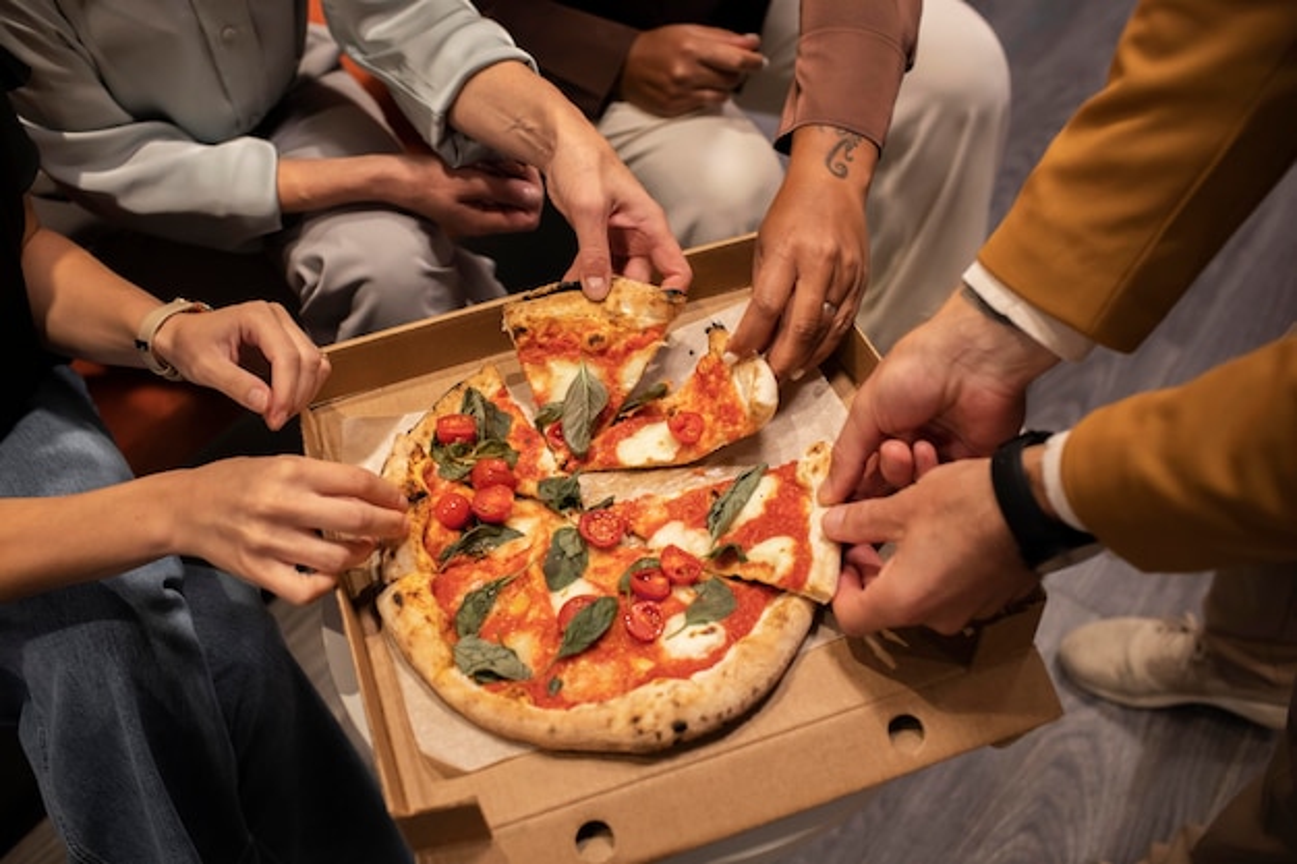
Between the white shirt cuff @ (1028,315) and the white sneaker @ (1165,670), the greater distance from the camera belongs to the white sneaker.
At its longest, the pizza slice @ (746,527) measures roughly 5.9 inches.
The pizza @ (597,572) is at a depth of 43.8 inches.
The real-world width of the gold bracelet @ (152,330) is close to 2.1 inches.
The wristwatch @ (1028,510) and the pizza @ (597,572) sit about 12.2 inches from each other.
